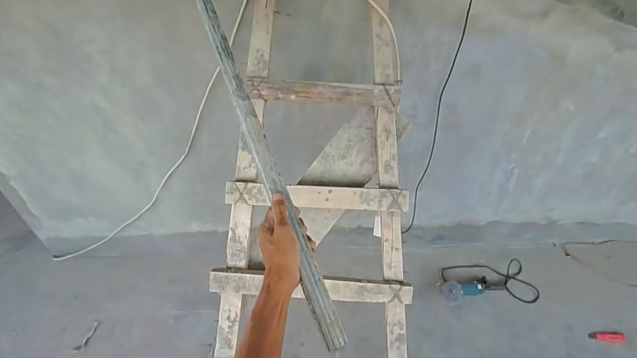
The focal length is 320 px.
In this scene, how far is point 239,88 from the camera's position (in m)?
0.571

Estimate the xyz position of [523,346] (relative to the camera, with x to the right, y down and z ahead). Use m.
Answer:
(0.915, 0.746, 1.460)

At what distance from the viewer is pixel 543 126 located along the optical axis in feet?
4.743

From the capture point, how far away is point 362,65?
1.195 meters

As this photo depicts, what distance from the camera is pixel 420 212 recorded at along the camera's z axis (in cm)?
162.0

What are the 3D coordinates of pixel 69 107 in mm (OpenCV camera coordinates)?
(-1054, -306, 1310)

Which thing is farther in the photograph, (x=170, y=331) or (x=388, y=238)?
(x=170, y=331)

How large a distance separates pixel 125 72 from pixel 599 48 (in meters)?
1.811

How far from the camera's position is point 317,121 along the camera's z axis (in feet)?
4.505

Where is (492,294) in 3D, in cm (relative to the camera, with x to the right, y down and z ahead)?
(88.6, 58.5, 164.7)

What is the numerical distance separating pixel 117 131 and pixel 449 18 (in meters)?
1.376

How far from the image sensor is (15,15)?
1053 millimetres

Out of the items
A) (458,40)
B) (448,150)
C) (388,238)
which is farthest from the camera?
(448,150)

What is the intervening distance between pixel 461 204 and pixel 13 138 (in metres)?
2.173

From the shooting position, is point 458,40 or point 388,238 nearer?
point 388,238

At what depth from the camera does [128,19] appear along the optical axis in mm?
1078

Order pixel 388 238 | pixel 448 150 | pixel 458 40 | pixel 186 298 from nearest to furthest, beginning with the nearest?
1. pixel 388 238
2. pixel 458 40
3. pixel 448 150
4. pixel 186 298

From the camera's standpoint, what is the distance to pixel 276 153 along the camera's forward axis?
4.390 ft

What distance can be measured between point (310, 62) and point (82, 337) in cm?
162.0

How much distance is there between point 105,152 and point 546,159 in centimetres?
208.3

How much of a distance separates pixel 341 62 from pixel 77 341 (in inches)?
67.57

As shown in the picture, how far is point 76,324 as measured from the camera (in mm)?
1531
